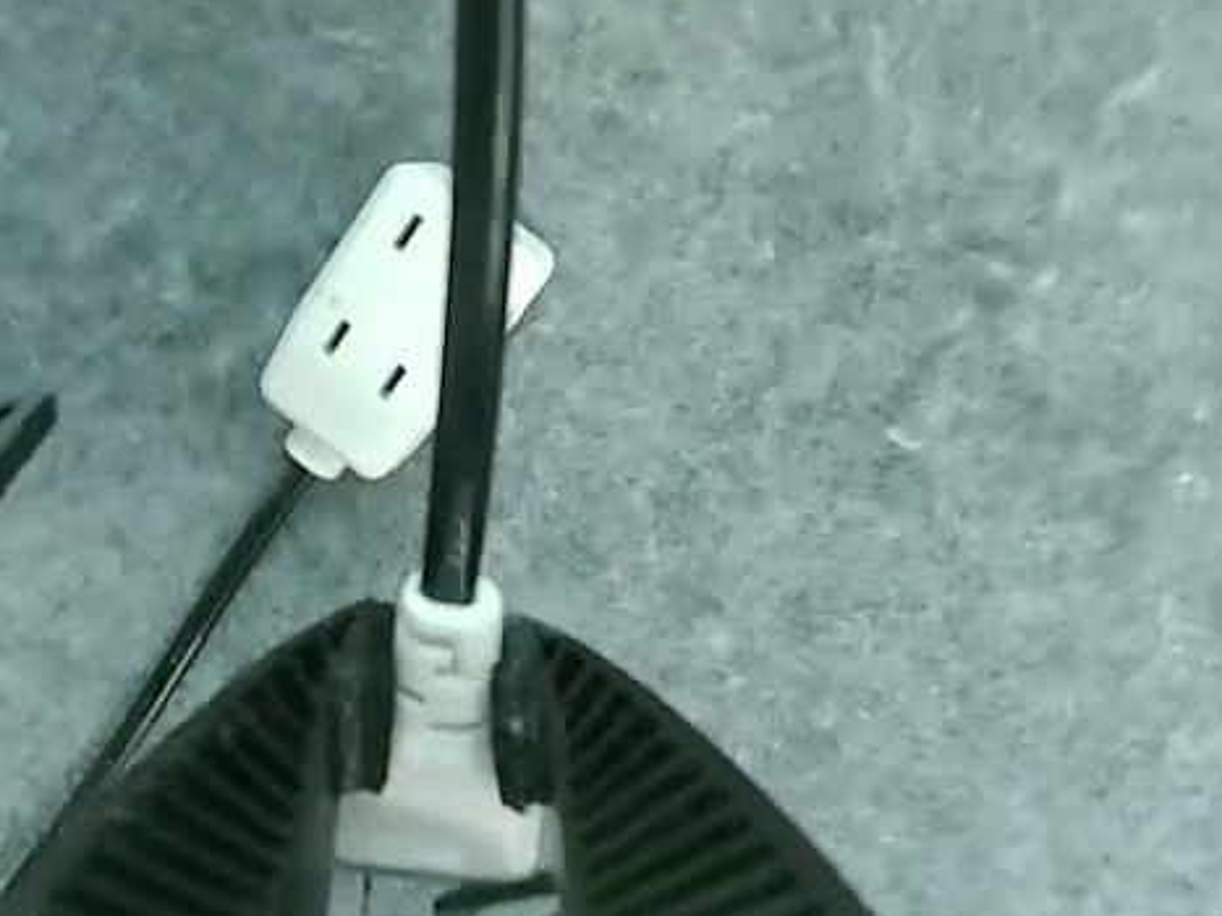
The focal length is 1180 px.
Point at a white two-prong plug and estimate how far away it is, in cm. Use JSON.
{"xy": [425, 757], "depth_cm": 12.6}
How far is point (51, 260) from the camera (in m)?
0.220
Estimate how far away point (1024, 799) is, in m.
0.208
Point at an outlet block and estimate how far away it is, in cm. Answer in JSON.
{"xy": [378, 323], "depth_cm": 19.4}
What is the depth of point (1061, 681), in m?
0.205
